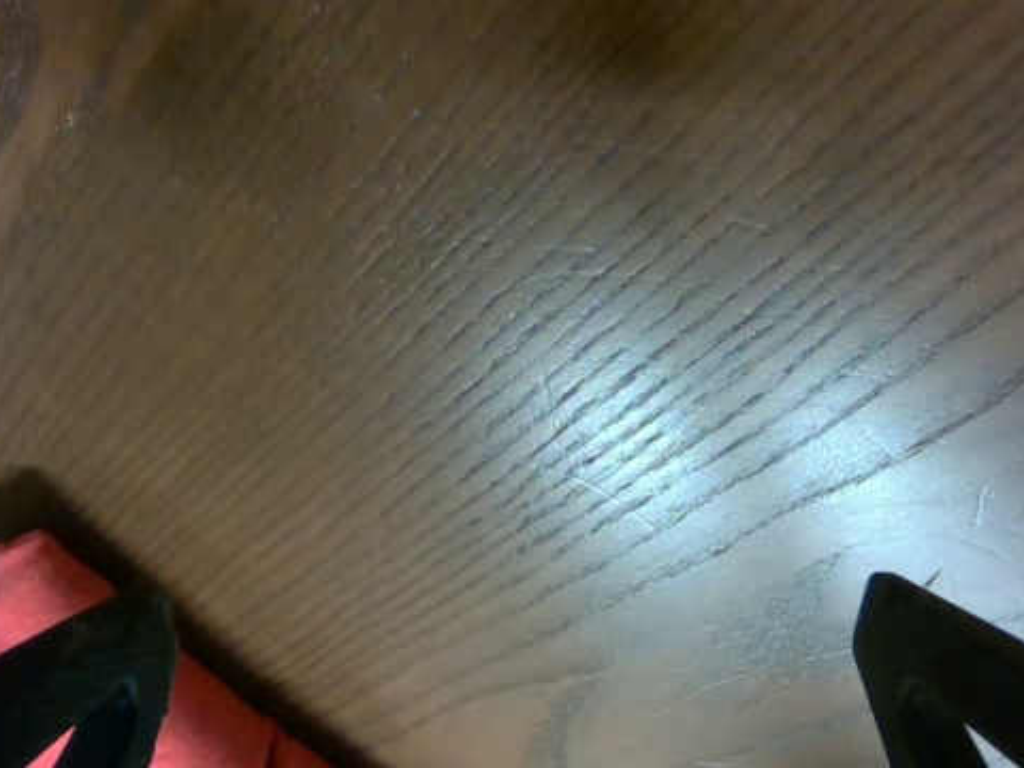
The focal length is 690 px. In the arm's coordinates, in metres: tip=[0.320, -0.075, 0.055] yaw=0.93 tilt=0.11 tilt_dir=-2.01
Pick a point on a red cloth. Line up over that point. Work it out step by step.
Red cloth: pixel (20, 585)
Spot straight below the gripper: (544, 406)
Error right in the picture ~ -0.144 m
Error up in the picture ~ -0.060 m
Picture right, in the arm's axes = (cos(yaw), sin(yaw)) = (cos(0.93), sin(0.93)) = (0.598, 0.802)
Picture up, in the arm's axes = (-sin(yaw), cos(yaw)) = (-0.802, 0.598)
Move = error right * picture right + error up * picture up = -0.144 * (0.598, 0.802) + (-0.060) * (-0.802, 0.598) = (-0.038, -0.151) m
New position = tip + move = (0.320, -0.075) + (-0.038, -0.151) = (0.282, -0.226) m
Distance to move = sqrt((-0.038)**2 + (-0.151)**2) = 0.156 m
Lined up to begin with (within 0.02 m)? 0.156 >= 0.02, so no
